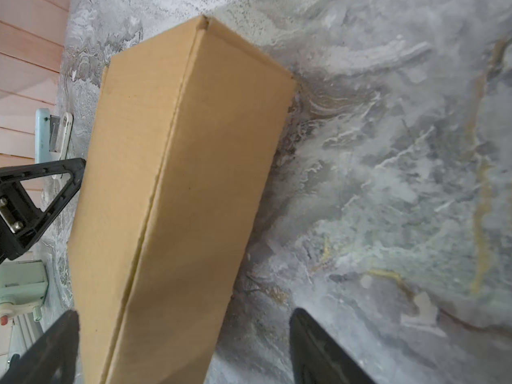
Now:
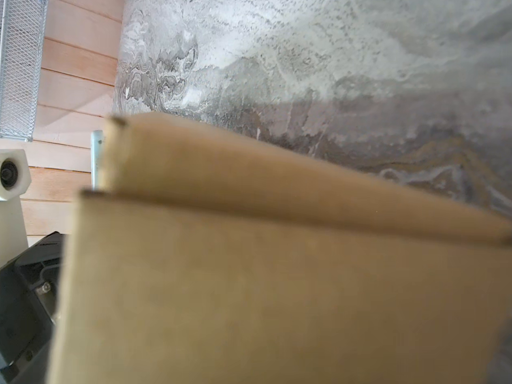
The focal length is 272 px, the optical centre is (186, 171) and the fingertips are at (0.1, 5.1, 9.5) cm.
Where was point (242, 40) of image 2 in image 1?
[178, 23]
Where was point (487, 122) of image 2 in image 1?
[310, 64]
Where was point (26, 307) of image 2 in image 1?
out of view
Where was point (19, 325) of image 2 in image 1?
out of view
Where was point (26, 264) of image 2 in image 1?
out of view
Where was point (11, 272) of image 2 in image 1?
out of view
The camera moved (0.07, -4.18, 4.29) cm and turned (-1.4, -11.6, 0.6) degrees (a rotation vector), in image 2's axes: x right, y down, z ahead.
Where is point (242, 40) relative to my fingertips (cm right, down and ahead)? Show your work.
Same point in image 1: (178, 23)
Lens distortion: small, but non-square pixels can throw off triangulation
Depth ≈ 19.0 cm
Right of the camera ≈ 3.9 cm
Down from the camera ≈ -8.5 cm
From the fingertips = (right, down, depth) - fingertips = (3.9, -8.5, 19.0) - (0.1, 5.1, 9.5) = (3.8, -13.6, 9.5) cm
Would closing now pinch that exact spot? no
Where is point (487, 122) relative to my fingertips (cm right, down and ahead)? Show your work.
Same point in image 1: (310, 64)
Lens distortion: small
Without the rotation = (310, 64) rotated by (1.4, 11.6, -0.6) degrees = (385, 40)
Parallax in x = 385 - 487 = -102 px
Pixels from centre = 385 - 186 = 199 px
Depth = (focal length · move right - pixels from centre · move ahead) / parallax = (272 · 0.07 - 199 · 4.29) / (-102) = (19.04 - 853.71) / (-102) = -834.67 / (-102) = 8.2 cm
Right of the camera = (x - centre x) · depth / focal length = (487 - 186) · 8.2 / 272 = 9.1 cm
Down from the camera = (y - centre y) · depth / focal length = (122 - 171) · 8.2 / 272 = -1.5 cm
From the fingertips = (right, down, depth) - fingertips = (9.1, -1.5, 8.2) - (0.1, 5.1, 9.5) = (9.0, -6.6, -1.3) cm
Would closing now pinch that exact spot? no
